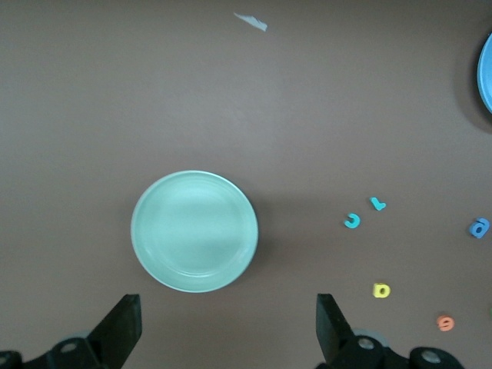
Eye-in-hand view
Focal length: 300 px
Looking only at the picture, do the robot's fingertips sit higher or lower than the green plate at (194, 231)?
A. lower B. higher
A

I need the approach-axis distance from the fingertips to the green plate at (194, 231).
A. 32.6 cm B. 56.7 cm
A

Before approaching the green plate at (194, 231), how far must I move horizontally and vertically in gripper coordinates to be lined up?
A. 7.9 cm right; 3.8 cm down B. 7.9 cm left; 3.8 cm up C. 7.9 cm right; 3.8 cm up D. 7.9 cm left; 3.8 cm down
D

